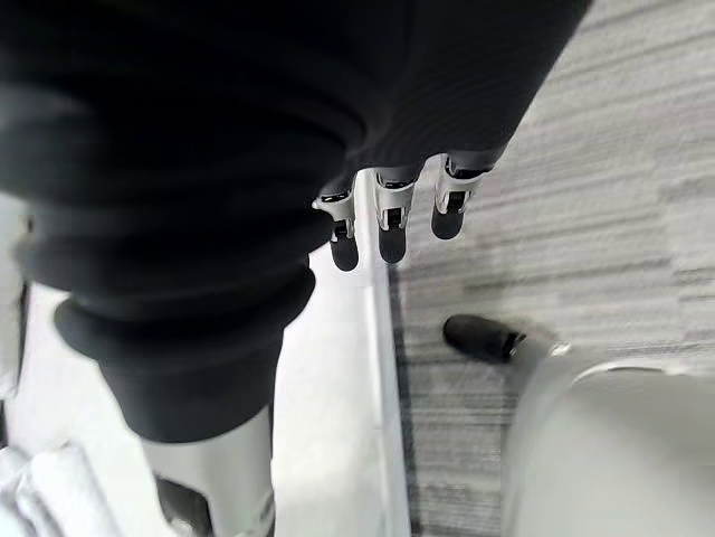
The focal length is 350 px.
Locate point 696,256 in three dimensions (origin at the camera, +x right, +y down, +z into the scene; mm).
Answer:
(504, -41, 497)

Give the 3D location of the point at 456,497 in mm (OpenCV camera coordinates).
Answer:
(195, 356, 596)

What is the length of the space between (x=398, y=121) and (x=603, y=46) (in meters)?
0.70

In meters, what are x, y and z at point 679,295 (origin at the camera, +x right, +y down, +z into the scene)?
(0.485, 0.015, 0.503)

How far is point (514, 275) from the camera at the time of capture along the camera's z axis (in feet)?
1.89

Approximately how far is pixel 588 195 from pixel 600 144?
79 millimetres

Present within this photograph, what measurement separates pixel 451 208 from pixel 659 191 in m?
0.54

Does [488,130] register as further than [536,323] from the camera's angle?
No

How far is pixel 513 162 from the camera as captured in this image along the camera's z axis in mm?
585

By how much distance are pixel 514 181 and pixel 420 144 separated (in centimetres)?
56.9

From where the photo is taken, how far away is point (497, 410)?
57.7 centimetres

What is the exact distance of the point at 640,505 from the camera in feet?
0.32

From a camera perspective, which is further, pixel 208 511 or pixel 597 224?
pixel 597 224

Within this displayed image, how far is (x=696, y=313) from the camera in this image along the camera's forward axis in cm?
49.5

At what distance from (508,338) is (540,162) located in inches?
11.73

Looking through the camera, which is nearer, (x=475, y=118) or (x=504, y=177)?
(x=475, y=118)

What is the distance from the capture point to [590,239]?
0.54 meters

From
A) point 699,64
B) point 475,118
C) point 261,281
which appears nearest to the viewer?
point 261,281

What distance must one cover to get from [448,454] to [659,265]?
43.2 centimetres

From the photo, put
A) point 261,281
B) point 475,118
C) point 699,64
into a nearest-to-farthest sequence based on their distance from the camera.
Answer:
point 261,281, point 475,118, point 699,64

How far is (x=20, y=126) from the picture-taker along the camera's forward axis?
0.04m

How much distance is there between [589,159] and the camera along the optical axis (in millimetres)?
547

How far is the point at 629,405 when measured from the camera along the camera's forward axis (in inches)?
5.03
